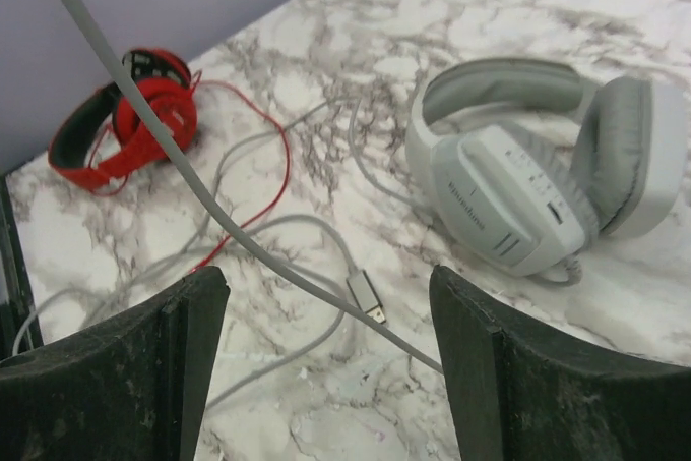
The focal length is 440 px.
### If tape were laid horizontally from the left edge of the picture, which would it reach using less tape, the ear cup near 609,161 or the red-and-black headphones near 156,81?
the red-and-black headphones

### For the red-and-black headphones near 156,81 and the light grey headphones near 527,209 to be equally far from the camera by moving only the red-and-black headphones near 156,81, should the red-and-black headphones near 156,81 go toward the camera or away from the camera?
toward the camera

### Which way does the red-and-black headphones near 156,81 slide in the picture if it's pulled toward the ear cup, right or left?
right

